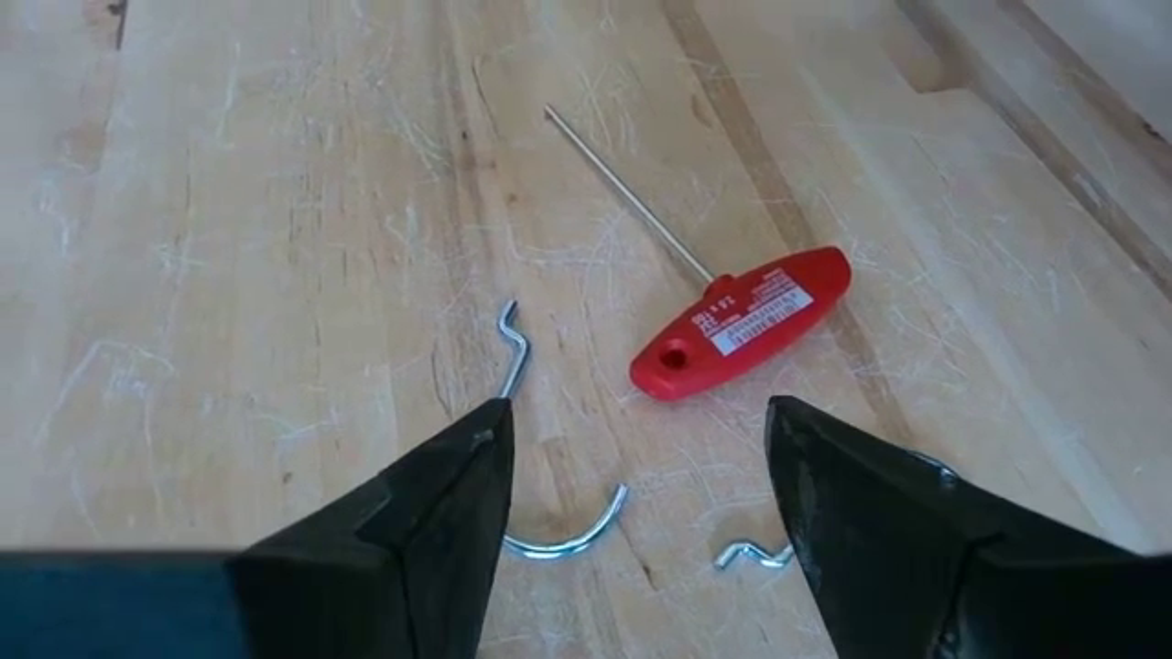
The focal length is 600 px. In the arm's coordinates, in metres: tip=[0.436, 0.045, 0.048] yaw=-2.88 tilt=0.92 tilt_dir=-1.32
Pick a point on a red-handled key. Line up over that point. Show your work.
Red-handled key: pixel (735, 313)
Spot straight below the gripper: (622, 509)
Gap right in the picture ≈ 0.031 m
Gap up in the picture ≈ 0.051 m
Picture right, in the arm's axes = (cos(yaw), sin(yaw)) = (cos(-2.88), sin(-2.88)) = (-0.966, -0.259)
Picture up, in the arm's axes = (-sin(yaw), cos(yaw)) = (0.259, -0.966)
Move = gap right × picture right + gap up × picture up = 0.031 × (-0.966, -0.259) + 0.051 × (0.259, -0.966) = (-0.017, -0.057) m
Target = tip + move = (0.436, 0.045) + (-0.017, -0.057) = (0.419, -0.012) m
Length of the move = √((-0.017)² + (-0.057)²) = 0.059 m
Lined up already (within 0.02 m)? 0.059 ≥ 0.02, so no
